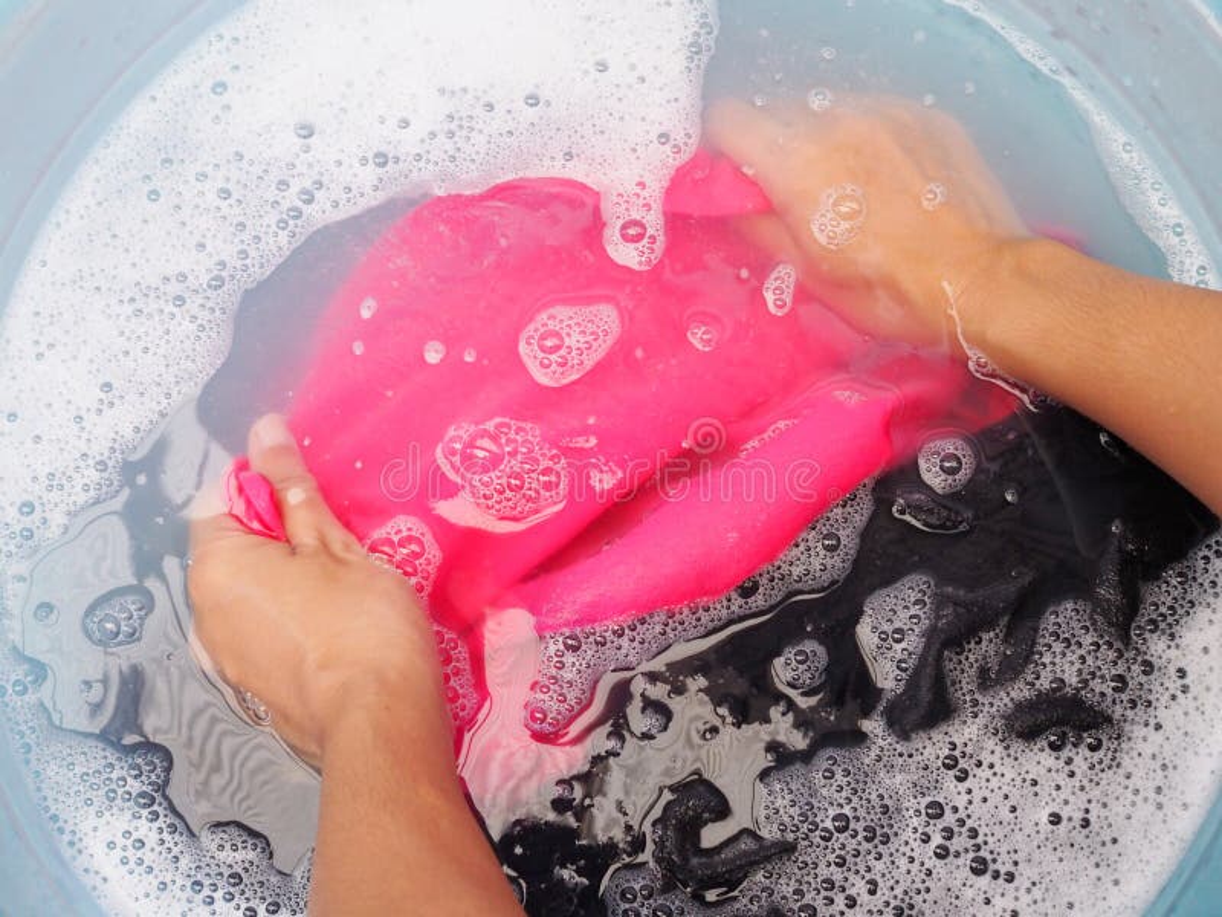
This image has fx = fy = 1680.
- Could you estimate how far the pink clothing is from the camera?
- 79.0 centimetres
